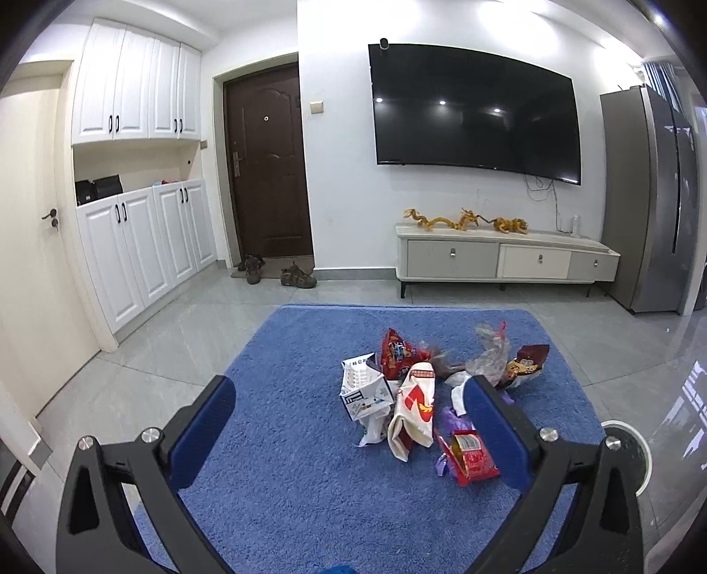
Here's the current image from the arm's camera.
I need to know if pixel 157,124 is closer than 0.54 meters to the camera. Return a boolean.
false
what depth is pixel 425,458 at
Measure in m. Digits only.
0.34
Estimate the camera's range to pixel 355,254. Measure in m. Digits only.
1.92
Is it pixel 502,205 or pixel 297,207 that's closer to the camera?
pixel 502,205
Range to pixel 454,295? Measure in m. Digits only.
1.67
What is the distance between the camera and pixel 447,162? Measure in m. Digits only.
1.45
